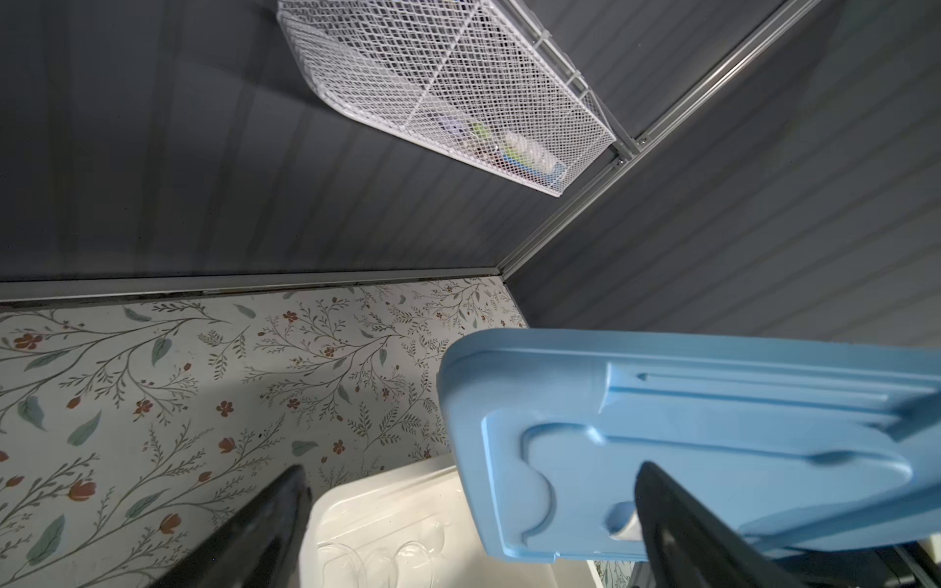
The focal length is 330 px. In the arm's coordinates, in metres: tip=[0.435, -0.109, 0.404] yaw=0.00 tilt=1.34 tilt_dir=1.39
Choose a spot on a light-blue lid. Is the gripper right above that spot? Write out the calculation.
Light-blue lid: at (550, 411)
Spot straight below the gripper: below the image
Gap right in the image: about 0.042 m
Gap up in the image: about 0.035 m
Image right, in the arm's axes = (cos(yaw), sin(yaw)) = (cos(0.00), sin(0.00)) = (1.000, 0.000)
Image up, in the arm's axes = (-sin(yaw), cos(yaw)) = (0.000, 1.000)
Move = gap right * image right + gap up * image up = 0.042 * (1.000, 0.000) + 0.035 * (0.000, 1.000) = (0.042, 0.035) m
Target = tip + move = (0.435, -0.109) + (0.042, 0.035) = (0.477, -0.074) m
Distance to move = sqrt(0.042^2 + 0.035^2) = 0.055 m
Lined up (within 0.02 m)? 0.055 >= 0.02, so no
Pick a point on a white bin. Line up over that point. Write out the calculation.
White bin: at (390, 533)
Spot straight below the gripper: below the image
Gap right in the image: about 0.160 m
Gap up in the image: about 0.083 m
Image right, in the arm's axes = (cos(yaw), sin(yaw)) = (cos(0.00), sin(0.00)) = (1.000, 0.000)
Image up, in the arm's axes = (-sin(yaw), cos(yaw)) = (0.000, 1.000)
Move = gap right * image right + gap up * image up = 0.160 * (1.000, 0.000) + 0.083 * (0.000, 1.000) = (0.160, 0.083) m
Target = tip + move = (0.435, -0.109) + (0.160, 0.083) = (0.595, -0.026) m
Distance to move = sqrt(0.160^2 + 0.083^2) = 0.180 m
Lined up already (within 0.02 m)? 0.180 >= 0.02, so no
